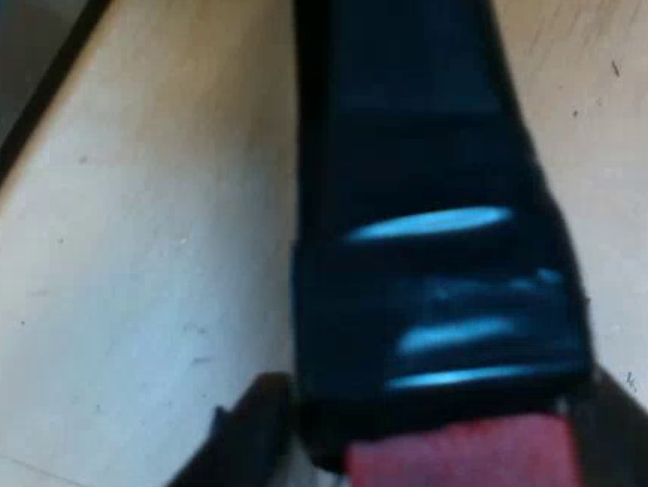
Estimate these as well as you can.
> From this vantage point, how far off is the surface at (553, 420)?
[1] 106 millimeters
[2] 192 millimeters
1
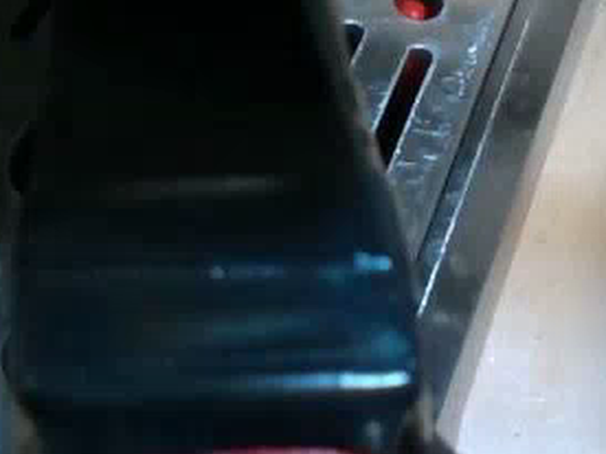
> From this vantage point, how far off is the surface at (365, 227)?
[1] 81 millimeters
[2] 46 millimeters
1
